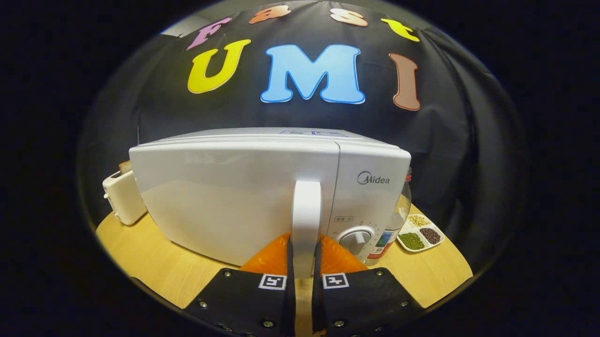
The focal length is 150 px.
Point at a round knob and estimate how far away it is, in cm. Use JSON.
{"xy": [356, 239], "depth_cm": 13.2}
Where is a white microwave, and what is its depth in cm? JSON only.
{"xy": [243, 187], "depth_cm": 11.6}
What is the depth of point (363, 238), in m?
0.139
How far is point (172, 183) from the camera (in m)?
0.121
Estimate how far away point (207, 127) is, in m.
0.489
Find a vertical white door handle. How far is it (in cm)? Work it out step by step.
Pixel: (306, 216)
Edges: (292, 229), (319, 230)
Span in pixels = √((319 - 292)² + (230 - 229)²) = 27 px
Real span ≈ 1.9 cm
Depth = focal length · real span / span in pixels = 150 · 1.9 / 27 = 10.6 cm
